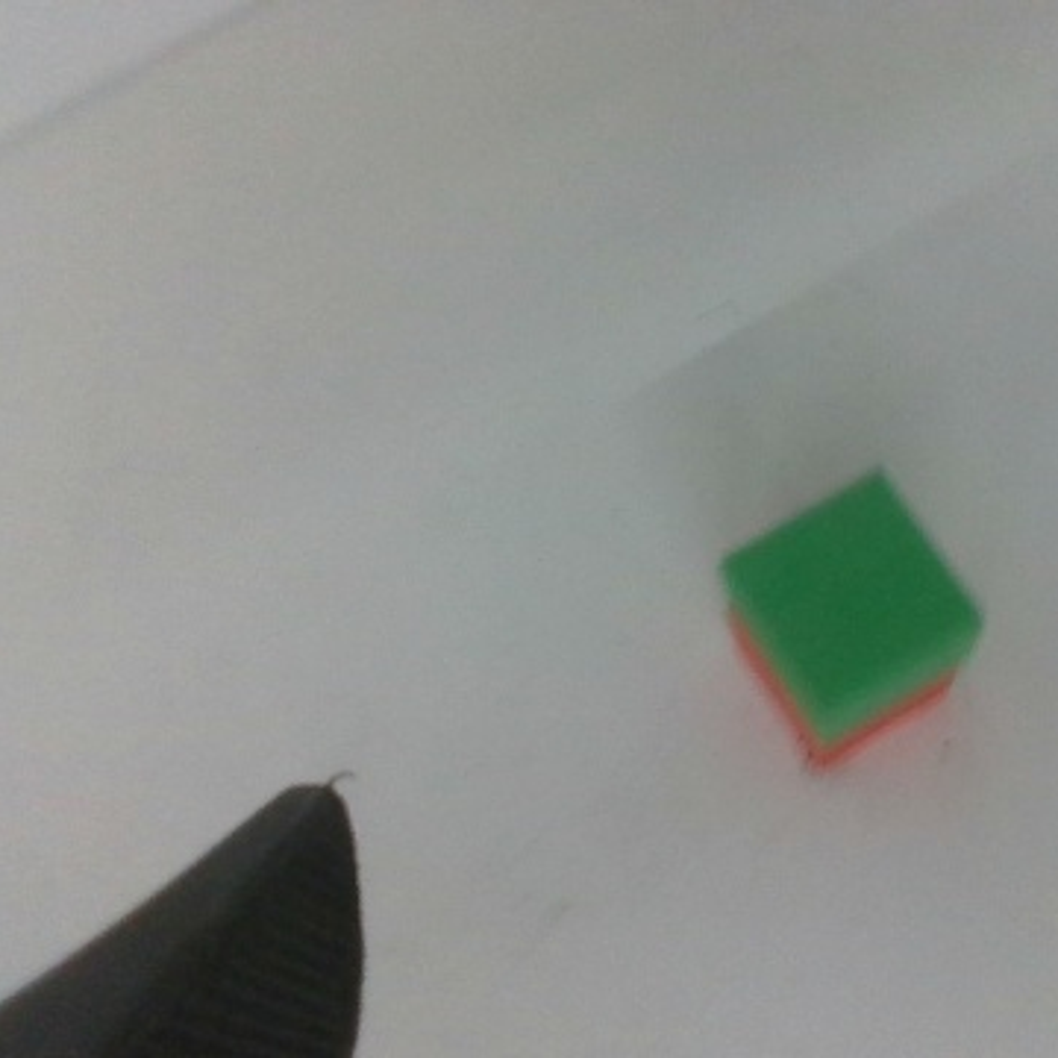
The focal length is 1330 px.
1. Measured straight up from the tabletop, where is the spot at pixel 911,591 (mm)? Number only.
106
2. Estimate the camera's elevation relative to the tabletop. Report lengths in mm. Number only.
426
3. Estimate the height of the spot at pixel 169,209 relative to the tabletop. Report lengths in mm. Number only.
0
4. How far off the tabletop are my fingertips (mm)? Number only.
303
